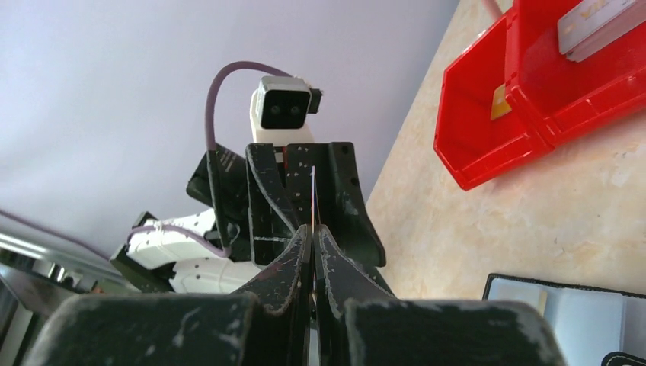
- Is it the case that the surface at <487, 120> is closer to the camera than the surface at <43, 165>?
= Yep
- Checking: how far is the surface at <403, 290> from my camera right now? In inches, please.
= 19.8
- For this image, determine the depth of the surface at <470, 210>. In inches, please.
= 16.8
- Distance between the surface at <403, 290> and the surface at <561, 241> please
In inches, please.
= 10.1
- What distance is the surface at <561, 241> from the camera at? In inches, please.
= 11.4
- how far apart the surface at <43, 165> and the surface at <448, 290>
In inches, please.
= 35.1
- depth of the surface at <448, 290>
In inches, please.
= 16.0
